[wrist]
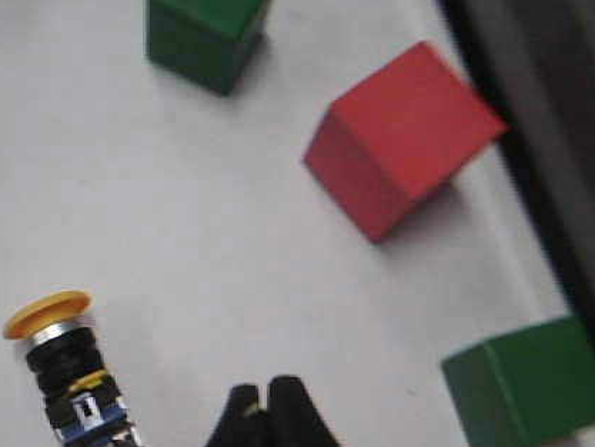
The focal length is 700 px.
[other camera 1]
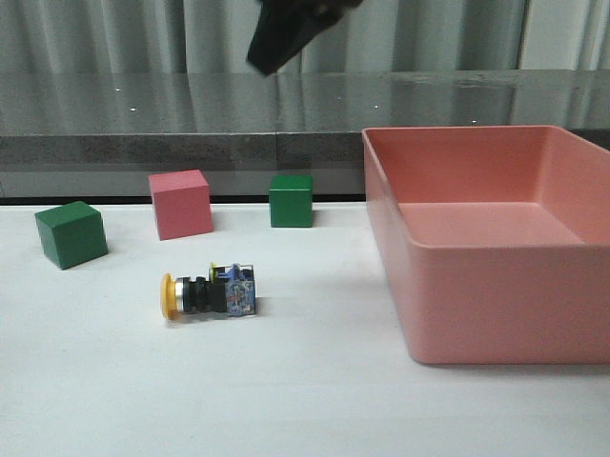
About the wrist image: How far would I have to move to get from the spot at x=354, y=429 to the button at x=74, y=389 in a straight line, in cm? 12.9 cm.
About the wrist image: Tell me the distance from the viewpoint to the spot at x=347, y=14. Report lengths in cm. 39.6 cm.
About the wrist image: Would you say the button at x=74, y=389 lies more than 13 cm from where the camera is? Yep.
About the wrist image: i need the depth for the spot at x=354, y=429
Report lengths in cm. 32.4 cm.
